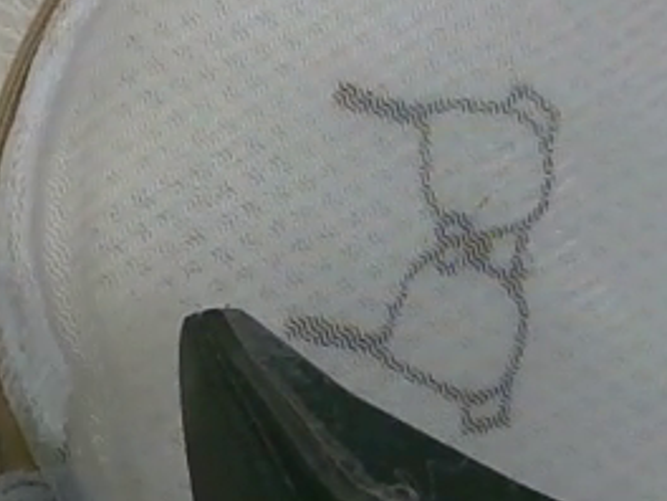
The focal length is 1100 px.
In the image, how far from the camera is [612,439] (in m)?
0.197

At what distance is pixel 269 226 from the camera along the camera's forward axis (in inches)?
6.92

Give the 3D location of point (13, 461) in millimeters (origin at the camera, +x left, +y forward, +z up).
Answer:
(40, 137, -27)

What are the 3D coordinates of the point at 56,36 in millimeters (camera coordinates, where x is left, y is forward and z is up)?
(37, 145, 29)

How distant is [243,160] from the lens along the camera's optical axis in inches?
6.82

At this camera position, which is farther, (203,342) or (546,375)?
(546,375)

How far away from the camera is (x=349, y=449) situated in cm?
9.6

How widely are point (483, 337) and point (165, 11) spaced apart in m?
0.074

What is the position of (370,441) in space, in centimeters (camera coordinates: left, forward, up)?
(-0.3, 9.9, -1.6)

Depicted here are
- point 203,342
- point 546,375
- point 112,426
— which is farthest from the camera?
point 546,375

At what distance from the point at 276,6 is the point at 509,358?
0.068m

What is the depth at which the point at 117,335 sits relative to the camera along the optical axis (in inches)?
6.43

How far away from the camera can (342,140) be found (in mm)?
180

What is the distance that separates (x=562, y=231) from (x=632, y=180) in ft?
0.049

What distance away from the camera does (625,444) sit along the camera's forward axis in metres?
0.197

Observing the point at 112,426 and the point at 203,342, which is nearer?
the point at 203,342

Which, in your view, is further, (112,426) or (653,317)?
(653,317)

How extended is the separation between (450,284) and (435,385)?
1.6cm

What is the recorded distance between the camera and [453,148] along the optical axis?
188 millimetres

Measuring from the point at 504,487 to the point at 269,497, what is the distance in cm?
1.9

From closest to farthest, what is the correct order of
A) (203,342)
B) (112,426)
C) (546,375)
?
(203,342) → (112,426) → (546,375)

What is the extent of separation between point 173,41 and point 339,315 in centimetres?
5.1

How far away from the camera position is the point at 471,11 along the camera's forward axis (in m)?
0.187
